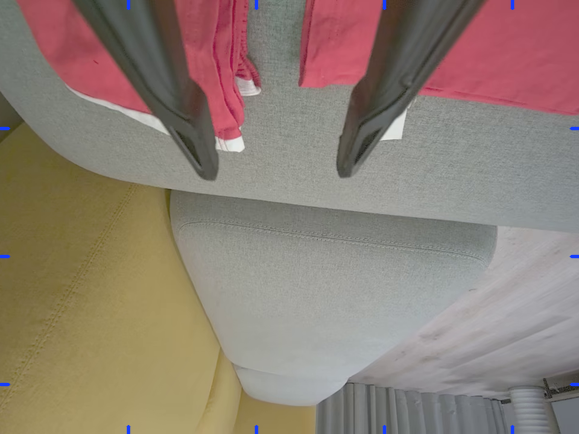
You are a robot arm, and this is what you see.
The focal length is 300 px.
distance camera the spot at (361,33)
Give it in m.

0.176 meters.

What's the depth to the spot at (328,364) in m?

1.009 meters.

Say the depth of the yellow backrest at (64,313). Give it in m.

0.353 meters.

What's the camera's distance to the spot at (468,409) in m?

3.133 meters.

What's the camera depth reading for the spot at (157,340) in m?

0.596 meters.

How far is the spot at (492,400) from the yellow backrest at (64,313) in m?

4.116 meters.

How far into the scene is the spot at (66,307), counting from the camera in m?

0.356 meters.

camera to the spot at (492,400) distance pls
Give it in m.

3.193 meters.

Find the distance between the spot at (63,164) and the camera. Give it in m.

0.436 meters.

